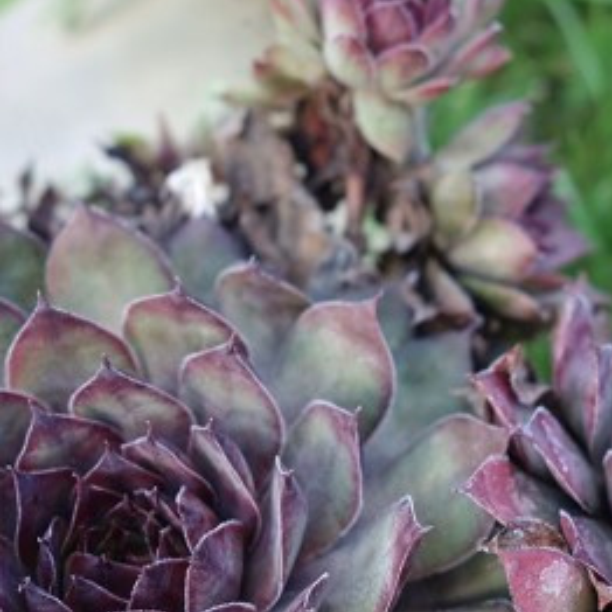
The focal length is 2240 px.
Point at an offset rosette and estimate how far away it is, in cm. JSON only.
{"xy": [381, 19], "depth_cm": 34.0}
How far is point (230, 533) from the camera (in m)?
0.293
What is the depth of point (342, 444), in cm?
30.5
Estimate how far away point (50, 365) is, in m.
0.312
